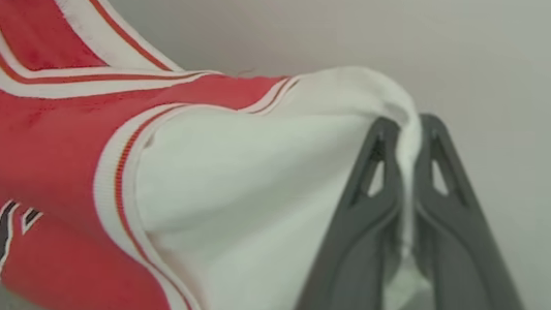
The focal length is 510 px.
<question>In terms of distance to the camera, which is greater: the spot at 251,27 or the spot at 442,82?</question>
<answer>the spot at 251,27</answer>
<question>Tell me the distance between the camera and the spot at 269,25.</question>
<answer>37.9 cm</answer>
<question>What's the camera depth reading for the spot at 412,39?</question>
<answer>31.9 cm</answer>
<question>Using depth, how far is the spot at 412,39 from the spot at 442,82?</question>
<answer>3.6 cm</answer>
